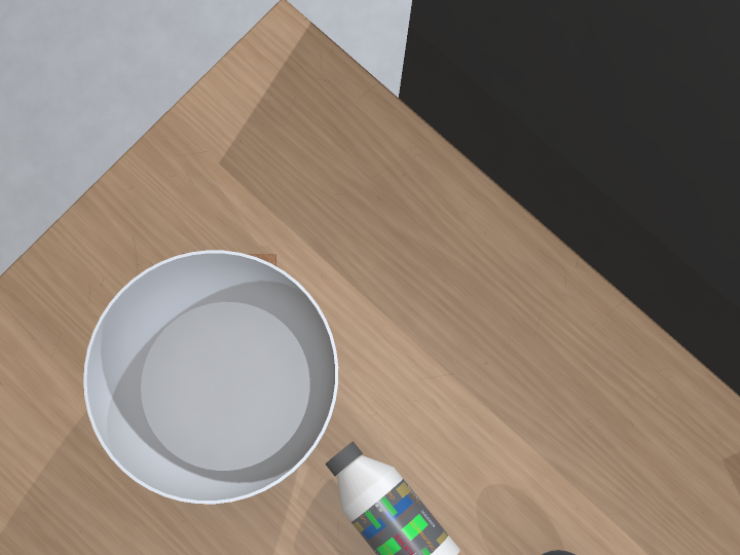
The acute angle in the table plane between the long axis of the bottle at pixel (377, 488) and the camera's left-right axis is 51°.
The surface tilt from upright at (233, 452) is 90°.
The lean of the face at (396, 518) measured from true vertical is 85°.
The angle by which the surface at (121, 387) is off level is 68°.
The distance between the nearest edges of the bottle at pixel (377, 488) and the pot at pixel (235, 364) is 19 millimeters.
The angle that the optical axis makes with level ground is 79°.
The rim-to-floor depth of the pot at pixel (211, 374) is 96 millimeters.
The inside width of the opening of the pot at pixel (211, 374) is 191 millimeters.
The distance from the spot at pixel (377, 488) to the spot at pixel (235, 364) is 168 millimeters.
